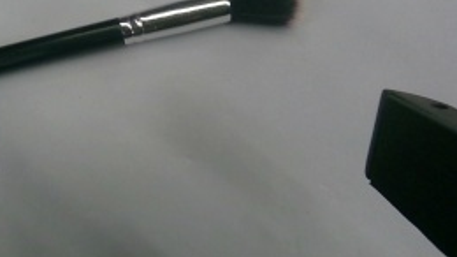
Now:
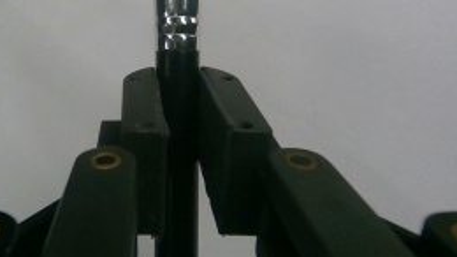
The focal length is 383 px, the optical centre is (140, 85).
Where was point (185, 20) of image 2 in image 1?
moved
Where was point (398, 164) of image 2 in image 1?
out of view
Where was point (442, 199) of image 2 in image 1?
out of view
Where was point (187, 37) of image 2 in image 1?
moved
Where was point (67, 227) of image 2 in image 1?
on the gripper
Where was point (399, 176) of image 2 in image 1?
out of view
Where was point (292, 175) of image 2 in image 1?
on the gripper
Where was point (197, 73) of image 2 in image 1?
on the gripper
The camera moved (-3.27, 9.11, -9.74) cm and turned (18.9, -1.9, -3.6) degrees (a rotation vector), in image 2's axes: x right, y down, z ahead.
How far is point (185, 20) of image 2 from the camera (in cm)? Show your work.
In image 1: it moved, so can't triangulate
Estimated depth ≈ 9.7 cm
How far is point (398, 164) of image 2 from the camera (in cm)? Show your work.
In image 1: out of view, so can't triangulate
Estimated depth ≈ 19.7 cm
